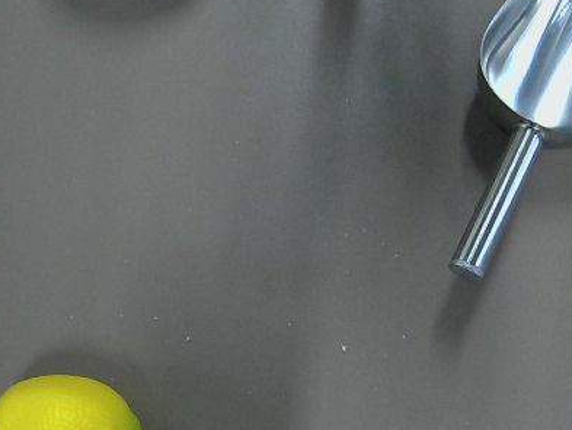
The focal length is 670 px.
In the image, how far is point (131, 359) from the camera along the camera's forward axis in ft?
1.374

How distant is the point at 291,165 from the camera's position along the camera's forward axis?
1.441ft

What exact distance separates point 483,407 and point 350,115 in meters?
0.199

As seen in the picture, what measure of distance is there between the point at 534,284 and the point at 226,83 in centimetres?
23.5

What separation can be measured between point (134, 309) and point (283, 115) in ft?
0.521

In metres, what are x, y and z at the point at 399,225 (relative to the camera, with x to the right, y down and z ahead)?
(0.071, 0.007, 0.426)

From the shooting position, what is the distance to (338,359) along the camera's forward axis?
0.411 metres

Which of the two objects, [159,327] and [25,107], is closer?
[159,327]

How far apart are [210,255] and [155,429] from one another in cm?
11.2

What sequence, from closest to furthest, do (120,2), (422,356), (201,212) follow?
1. (422,356)
2. (201,212)
3. (120,2)

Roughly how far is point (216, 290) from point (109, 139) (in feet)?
0.415

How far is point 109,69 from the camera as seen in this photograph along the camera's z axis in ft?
1.517

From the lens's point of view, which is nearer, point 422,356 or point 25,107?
point 422,356

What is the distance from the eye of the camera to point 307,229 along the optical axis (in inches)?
16.90

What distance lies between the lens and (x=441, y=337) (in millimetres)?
410

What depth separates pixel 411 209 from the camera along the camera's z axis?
428mm

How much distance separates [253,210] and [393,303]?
10.6 centimetres

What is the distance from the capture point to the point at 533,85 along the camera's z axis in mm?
406

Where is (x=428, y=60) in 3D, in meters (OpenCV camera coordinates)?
(0.094, -0.101, 0.449)

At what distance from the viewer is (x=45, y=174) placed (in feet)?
1.473

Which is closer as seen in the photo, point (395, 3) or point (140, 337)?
point (140, 337)

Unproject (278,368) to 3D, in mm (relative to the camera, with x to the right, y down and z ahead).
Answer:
(-5, 94, 412)

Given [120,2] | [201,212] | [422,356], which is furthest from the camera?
[120,2]
